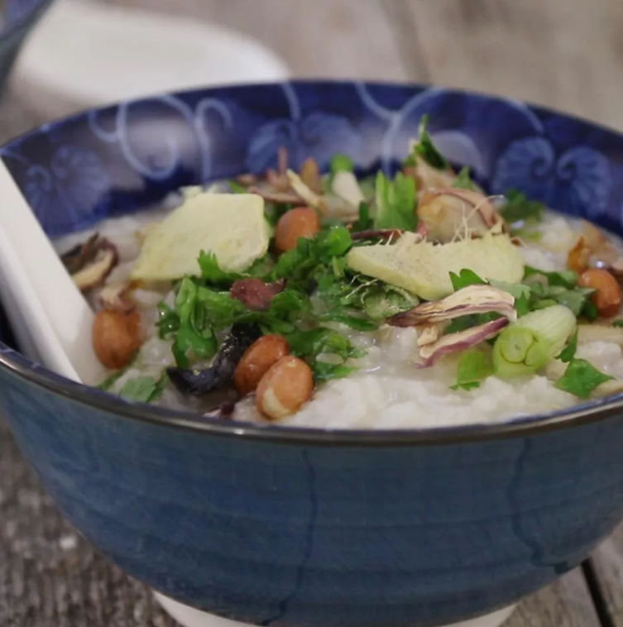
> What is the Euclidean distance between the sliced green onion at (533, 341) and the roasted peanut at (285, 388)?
About 2.0 inches.
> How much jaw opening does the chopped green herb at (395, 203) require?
It measures about 0.5 inches.
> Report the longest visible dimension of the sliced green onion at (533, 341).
Probably 0.7 inches.
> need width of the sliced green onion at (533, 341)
Around 0.4 inches across.
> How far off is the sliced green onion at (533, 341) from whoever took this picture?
10.9 inches.
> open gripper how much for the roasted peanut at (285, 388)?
I'd estimate 0.4 inches.
